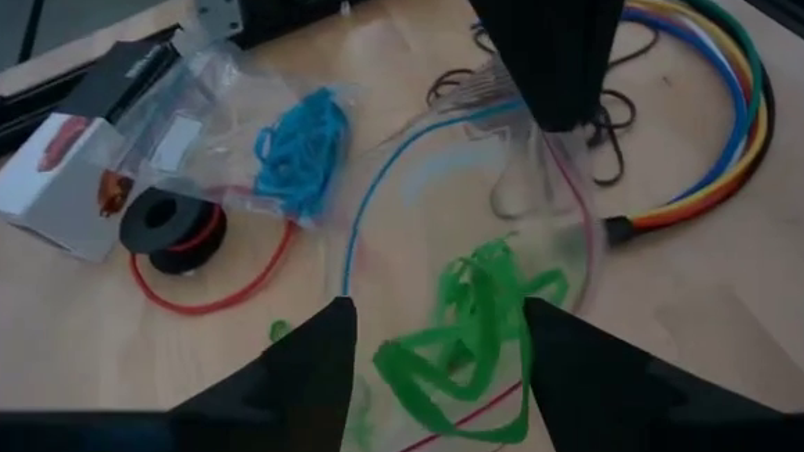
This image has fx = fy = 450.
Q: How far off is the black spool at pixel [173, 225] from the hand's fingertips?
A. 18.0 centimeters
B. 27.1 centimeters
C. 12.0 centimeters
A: B
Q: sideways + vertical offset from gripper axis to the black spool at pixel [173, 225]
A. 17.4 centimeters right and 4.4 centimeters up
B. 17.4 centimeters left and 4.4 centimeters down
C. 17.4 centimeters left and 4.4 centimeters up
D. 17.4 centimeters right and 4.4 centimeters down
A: B
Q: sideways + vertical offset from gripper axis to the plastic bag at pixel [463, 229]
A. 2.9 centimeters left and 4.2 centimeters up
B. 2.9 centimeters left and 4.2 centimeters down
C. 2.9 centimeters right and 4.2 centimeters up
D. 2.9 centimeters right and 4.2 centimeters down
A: D
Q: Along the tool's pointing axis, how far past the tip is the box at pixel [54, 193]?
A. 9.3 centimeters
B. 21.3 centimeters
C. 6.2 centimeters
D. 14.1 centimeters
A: B
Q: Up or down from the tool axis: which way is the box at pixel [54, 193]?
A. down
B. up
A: A
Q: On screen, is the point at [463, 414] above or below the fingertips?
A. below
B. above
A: A
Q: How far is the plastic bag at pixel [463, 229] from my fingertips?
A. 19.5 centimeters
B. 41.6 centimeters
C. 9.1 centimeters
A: A
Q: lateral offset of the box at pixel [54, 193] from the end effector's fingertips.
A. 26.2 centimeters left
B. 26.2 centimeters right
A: A
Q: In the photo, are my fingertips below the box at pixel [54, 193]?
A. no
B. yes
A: B
